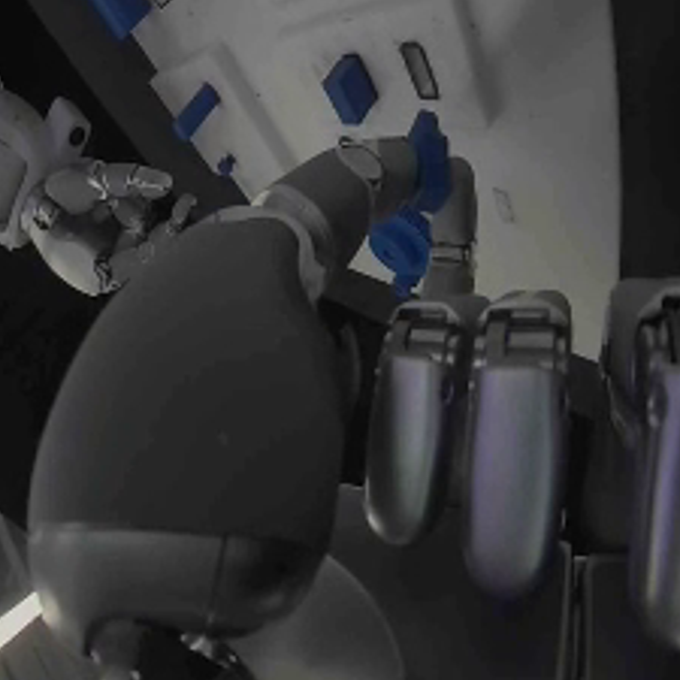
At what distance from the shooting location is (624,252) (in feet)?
0.559

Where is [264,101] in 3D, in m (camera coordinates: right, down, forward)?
(-0.053, -0.129, 0.256)

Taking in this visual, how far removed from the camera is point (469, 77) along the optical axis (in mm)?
138

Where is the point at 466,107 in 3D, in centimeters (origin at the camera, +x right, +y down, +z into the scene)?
(5.2, -7.5, 15.0)

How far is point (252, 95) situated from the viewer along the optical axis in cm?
25.5

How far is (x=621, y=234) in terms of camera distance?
0.162 meters

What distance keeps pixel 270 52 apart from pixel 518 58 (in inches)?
5.83

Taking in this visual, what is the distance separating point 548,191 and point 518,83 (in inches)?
1.93

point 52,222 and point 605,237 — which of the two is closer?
point 605,237

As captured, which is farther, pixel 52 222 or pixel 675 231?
pixel 52 222

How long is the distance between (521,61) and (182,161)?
475mm

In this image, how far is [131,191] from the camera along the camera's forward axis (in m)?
0.291

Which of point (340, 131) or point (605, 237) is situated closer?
point (605, 237)

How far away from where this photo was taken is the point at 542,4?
105 millimetres

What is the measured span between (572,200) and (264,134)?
0.674 ft

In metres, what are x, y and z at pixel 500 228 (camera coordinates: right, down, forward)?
(0.087, -0.047, 0.209)

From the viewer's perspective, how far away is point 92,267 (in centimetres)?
30.9

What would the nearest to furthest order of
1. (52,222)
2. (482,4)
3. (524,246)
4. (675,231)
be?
(482,4)
(675,231)
(524,246)
(52,222)

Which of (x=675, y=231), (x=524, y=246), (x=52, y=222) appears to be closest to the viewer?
(x=675, y=231)

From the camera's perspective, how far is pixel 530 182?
17.1cm

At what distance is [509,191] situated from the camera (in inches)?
7.27

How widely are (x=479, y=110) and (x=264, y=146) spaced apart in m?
0.177

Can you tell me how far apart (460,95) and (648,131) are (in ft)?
0.251
